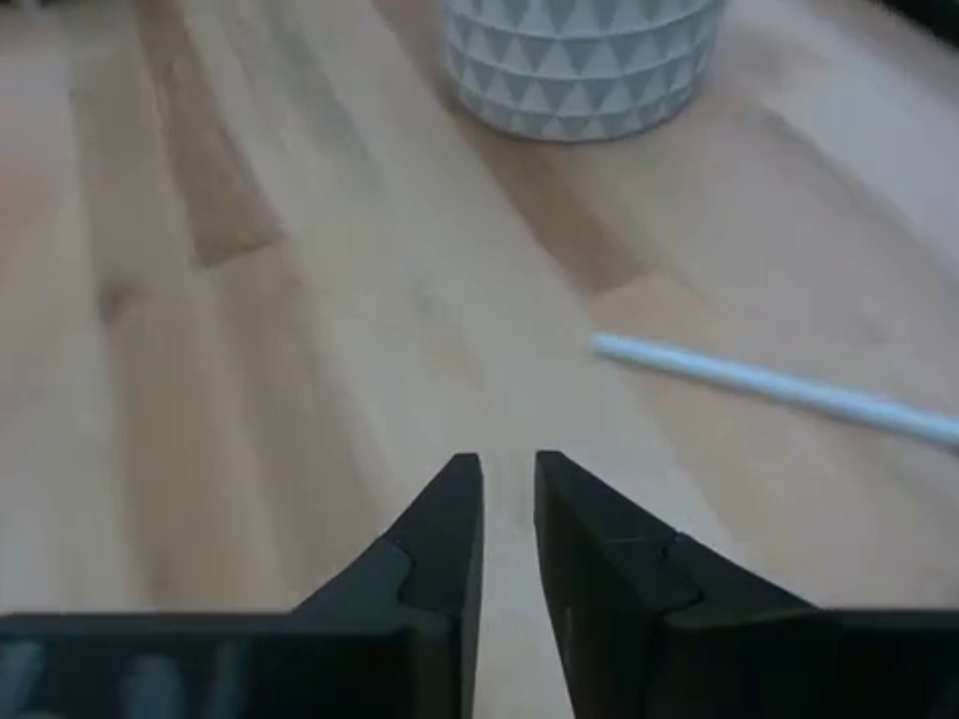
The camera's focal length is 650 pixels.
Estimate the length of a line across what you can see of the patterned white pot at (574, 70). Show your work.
Real size: about 11.1 cm
Edges: (448, 70), (704, 70)
Apparent size = 704 - 448 = 256 px
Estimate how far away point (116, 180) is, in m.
0.305
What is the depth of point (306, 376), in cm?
23.6
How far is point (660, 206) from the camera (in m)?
0.263
